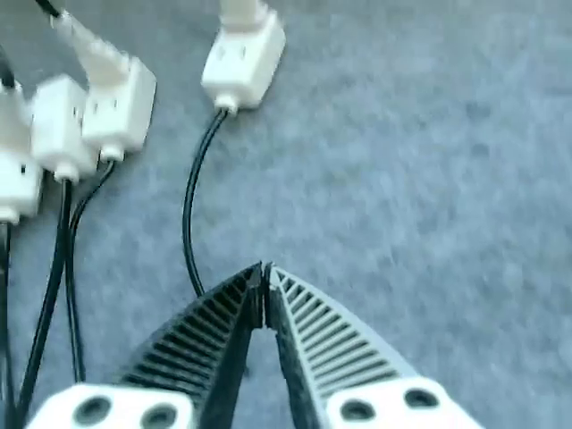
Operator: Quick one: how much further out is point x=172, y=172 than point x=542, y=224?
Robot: 5.8cm.
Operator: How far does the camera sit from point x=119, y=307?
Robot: 18.4cm.
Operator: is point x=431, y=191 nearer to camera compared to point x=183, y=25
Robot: Yes.
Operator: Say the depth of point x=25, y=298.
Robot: 20.1cm.
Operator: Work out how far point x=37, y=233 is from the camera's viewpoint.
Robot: 21.5cm.
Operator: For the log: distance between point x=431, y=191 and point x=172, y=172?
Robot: 12.4cm.
